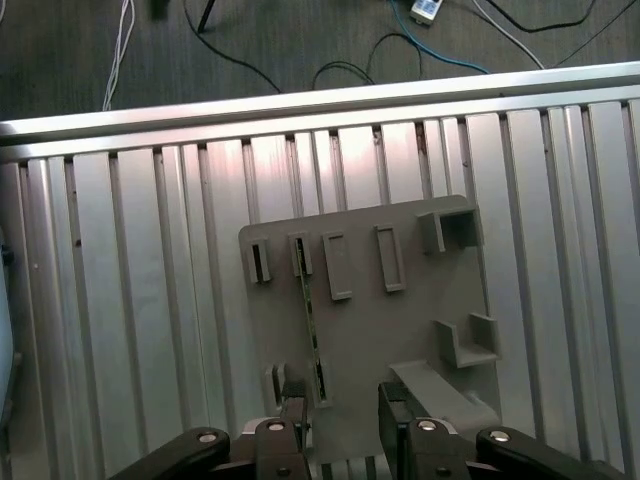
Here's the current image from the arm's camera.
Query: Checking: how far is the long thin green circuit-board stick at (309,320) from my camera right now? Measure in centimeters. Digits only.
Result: 33.2
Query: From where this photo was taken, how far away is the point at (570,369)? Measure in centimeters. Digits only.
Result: 36.2
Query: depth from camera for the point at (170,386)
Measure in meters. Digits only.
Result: 0.348
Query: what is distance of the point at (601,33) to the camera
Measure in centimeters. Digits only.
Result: 127.3
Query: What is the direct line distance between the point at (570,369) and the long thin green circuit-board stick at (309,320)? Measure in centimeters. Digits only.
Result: 24.8
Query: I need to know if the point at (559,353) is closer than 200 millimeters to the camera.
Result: no
